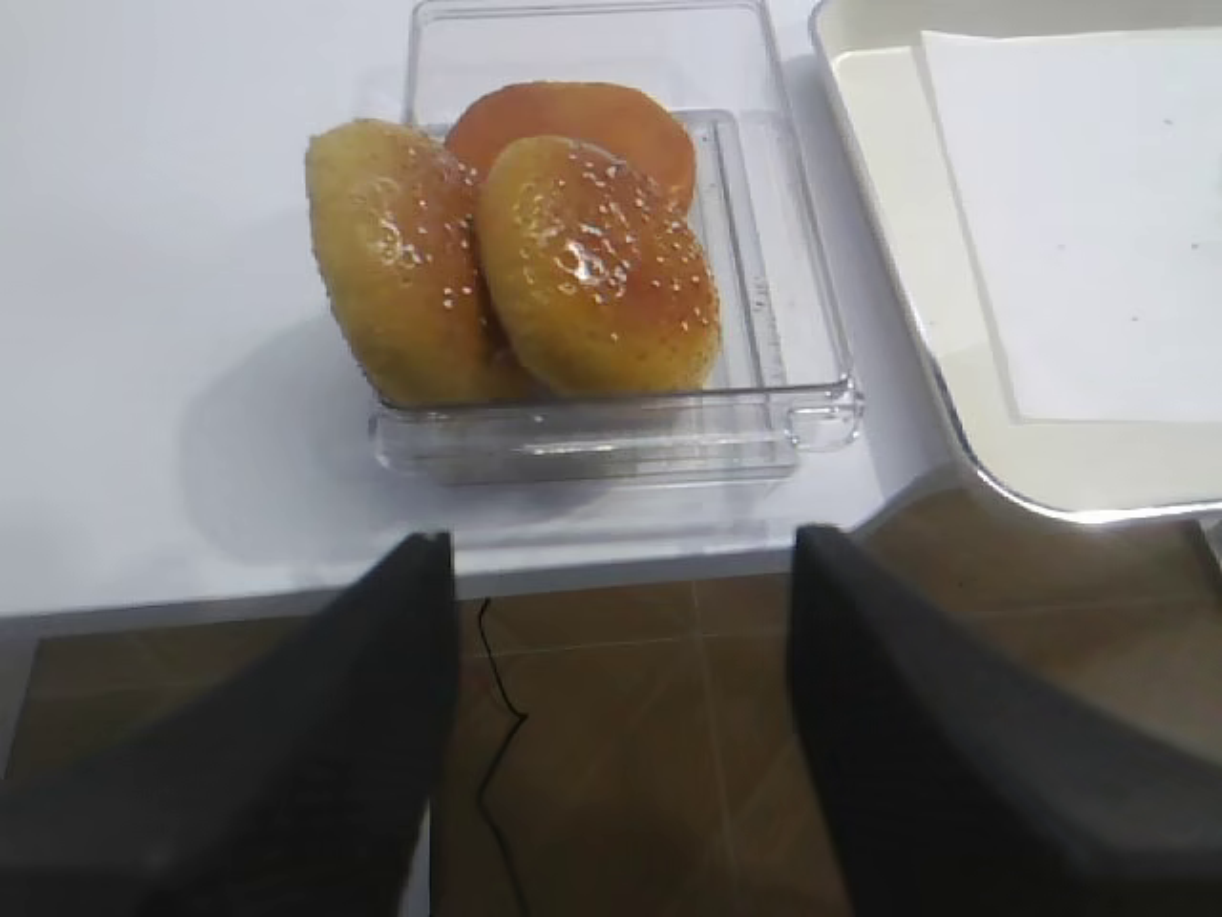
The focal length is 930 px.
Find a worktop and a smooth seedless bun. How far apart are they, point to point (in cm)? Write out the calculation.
Worktop: at (170, 230), depth: about 36.2 cm
Smooth seedless bun: at (571, 119), depth: about 35.6 cm
Offset across the image: about 15.9 cm
Depth offset = 36.2 - 35.6 = 0.6 cm
Straight-line distance = sqrt(offset across the image^2 + depth offset^2) = sqrt(15.9^2 + 0.6^2) = 15.9 cm
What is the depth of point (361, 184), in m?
0.245
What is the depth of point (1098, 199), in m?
0.361
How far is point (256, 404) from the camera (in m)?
0.317
